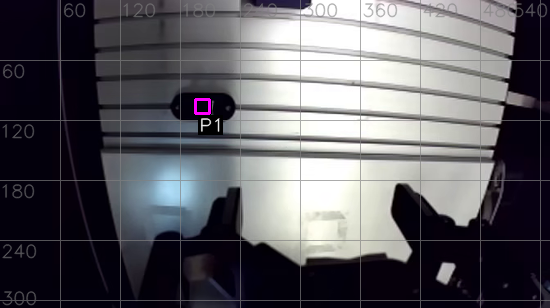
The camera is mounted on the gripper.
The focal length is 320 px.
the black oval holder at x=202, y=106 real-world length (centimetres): 11
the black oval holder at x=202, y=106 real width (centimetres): 4
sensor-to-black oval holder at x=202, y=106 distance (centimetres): 49
